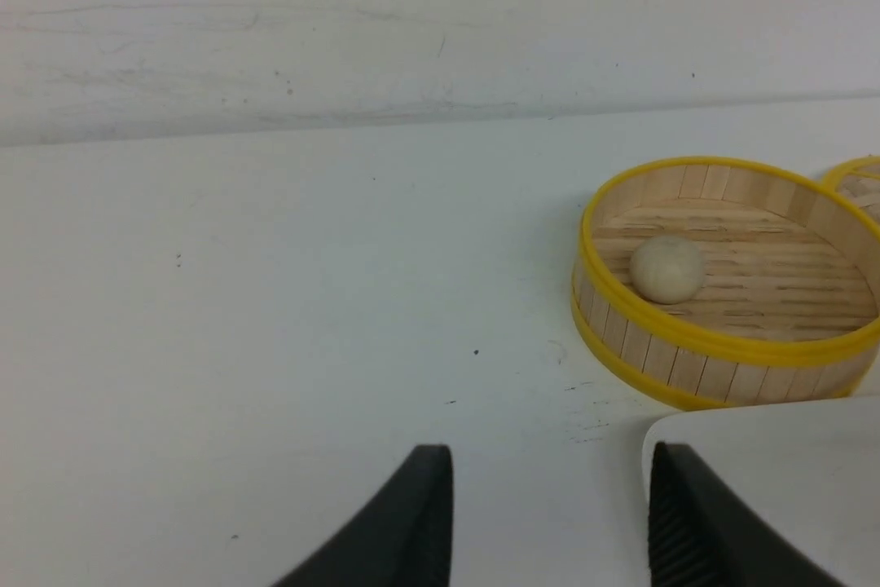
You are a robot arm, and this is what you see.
Operator: If you moved each item into the custom-cut foam slot meant for the other, which would refuse to go in, the basket located at [664, 349] or the off-white bun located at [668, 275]?
Robot: The basket
Operator: Which side of the off-white bun do I nudge, right or left, so it ends up closer to the middle of the image?
Robot: Right
Operator: If a sorter got both items wrong, which would it have put in the 'small' bin: the basket located at [664, 349] or the off-white bun?
Robot: The basket
